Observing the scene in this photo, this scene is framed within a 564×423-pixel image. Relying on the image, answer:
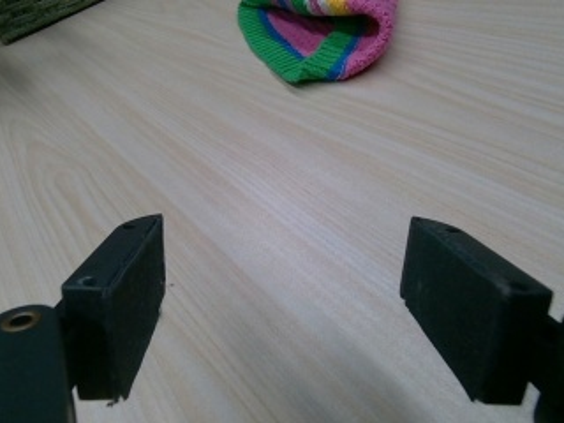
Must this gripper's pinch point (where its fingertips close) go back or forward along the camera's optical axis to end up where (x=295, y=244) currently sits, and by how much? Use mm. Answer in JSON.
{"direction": "forward", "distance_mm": 48}

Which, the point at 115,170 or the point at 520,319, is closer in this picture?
the point at 520,319

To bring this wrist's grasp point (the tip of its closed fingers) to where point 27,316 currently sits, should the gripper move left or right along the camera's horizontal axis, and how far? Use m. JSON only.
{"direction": "left", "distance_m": 0.040}

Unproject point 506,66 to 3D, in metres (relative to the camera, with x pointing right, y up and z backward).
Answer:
(0.121, 0.079, -0.219)

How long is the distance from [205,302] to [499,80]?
18.9 cm

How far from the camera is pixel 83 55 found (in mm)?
320

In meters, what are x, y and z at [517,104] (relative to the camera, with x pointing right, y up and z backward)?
(0.114, 0.052, -0.197)

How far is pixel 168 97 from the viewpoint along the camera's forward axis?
252mm

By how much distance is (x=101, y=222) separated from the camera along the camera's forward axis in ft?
0.60

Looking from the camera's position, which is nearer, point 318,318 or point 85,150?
point 318,318

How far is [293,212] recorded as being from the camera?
17.2cm

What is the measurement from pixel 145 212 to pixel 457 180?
0.472 ft

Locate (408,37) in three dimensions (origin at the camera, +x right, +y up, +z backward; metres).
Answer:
(0.080, 0.112, -0.255)

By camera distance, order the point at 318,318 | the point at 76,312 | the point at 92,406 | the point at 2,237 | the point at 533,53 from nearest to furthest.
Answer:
1. the point at 76,312
2. the point at 92,406
3. the point at 318,318
4. the point at 2,237
5. the point at 533,53

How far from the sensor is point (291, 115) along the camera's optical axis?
219mm

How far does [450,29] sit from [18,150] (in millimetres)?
292

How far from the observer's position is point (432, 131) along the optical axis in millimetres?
193

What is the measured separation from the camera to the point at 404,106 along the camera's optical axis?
8.23 inches

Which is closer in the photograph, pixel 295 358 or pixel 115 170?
pixel 295 358

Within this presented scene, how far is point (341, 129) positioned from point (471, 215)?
7.8 centimetres

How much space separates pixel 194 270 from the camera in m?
0.16

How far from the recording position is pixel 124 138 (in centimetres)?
22.9

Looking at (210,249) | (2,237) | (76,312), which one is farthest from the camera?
(2,237)

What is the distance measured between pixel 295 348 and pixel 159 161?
13.0cm

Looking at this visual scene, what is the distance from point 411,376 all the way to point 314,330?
0.03 m

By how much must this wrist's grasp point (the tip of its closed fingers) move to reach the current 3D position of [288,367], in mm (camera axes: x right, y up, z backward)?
(4, -45, -15)

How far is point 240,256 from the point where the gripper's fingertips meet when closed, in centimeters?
5.1
